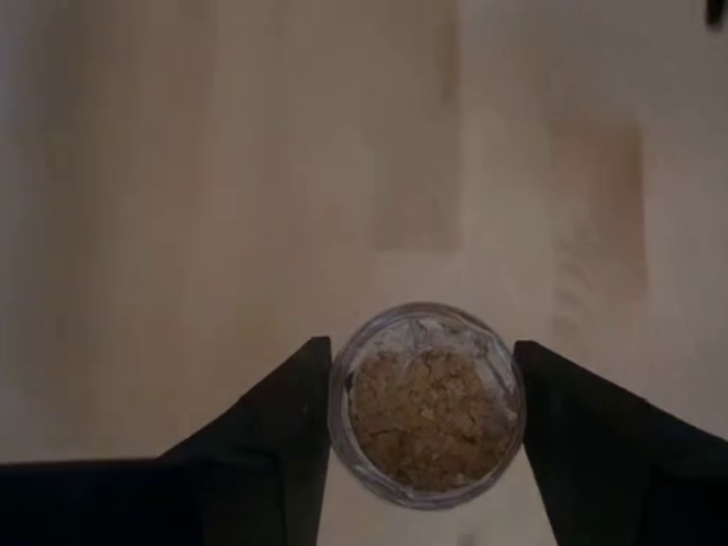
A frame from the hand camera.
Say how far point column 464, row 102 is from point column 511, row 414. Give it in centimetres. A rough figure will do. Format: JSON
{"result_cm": 18}
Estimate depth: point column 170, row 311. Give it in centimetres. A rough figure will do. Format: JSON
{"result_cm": 24}
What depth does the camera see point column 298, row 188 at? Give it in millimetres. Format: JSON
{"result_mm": 241}
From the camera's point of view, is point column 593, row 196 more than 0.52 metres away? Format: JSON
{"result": false}
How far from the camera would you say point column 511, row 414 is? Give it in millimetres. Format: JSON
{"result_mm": 89}
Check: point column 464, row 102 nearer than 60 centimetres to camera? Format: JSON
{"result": true}
